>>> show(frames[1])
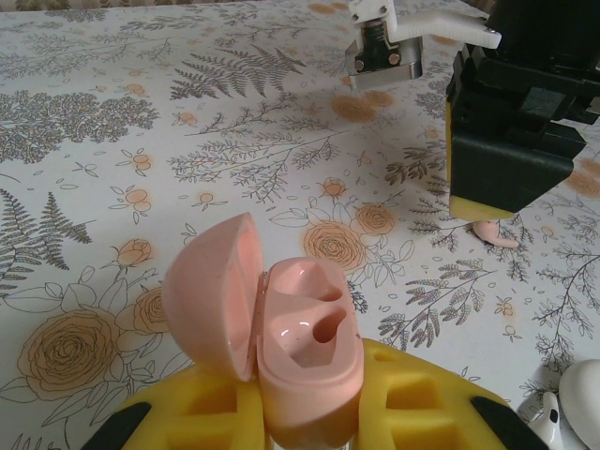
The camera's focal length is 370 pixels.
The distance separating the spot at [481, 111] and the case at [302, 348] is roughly 160 millimeters.
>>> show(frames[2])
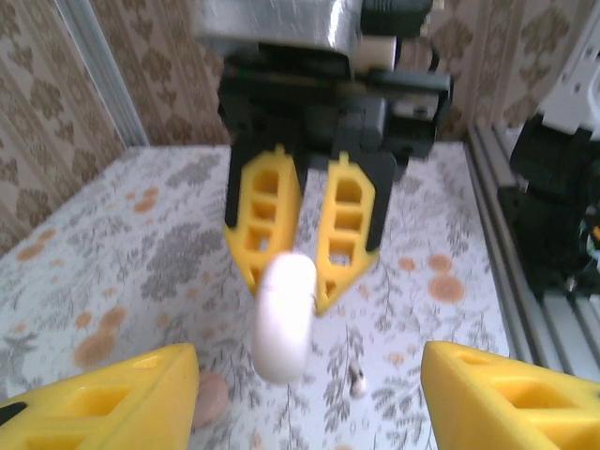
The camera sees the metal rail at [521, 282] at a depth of 404 millimeters.
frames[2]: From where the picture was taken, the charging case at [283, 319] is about 118 millimeters away.
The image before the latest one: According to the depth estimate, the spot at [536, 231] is 274 millimeters from the camera.
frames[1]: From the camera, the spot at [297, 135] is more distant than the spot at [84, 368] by 144 millimeters.
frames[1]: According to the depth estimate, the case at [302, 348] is 78 millimeters from the camera.
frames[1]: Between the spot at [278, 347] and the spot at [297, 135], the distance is 254 millimeters.
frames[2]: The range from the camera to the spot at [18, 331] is 442 millimeters.
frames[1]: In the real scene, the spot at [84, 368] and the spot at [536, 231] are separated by 302 millimeters, point to point.
